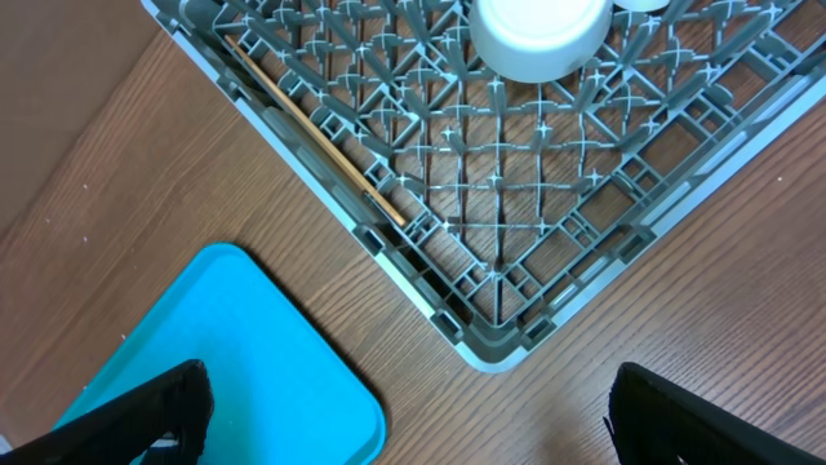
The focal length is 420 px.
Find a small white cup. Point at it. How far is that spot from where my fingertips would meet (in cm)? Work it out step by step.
Where the fingertips would meet: at (408, 384), depth ≈ 9.5 cm
Small white cup: at (538, 32), depth ≈ 31.4 cm
Ahead = object depth − fingertip depth = 31.4 − 9.5 = 21.9 cm
Right of the fingertips ≈ 9.8 cm
Down from the fingertips ≈ -18.4 cm
Total distance = √(ahead² + right² + down²) = √(21.9² + 9.8² + (-18.4)²) = 30.2 cm
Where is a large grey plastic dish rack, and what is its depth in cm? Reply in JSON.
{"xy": [478, 341], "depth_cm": 34.5}
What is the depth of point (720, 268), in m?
0.369
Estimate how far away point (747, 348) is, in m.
0.365
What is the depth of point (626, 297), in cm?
38.8
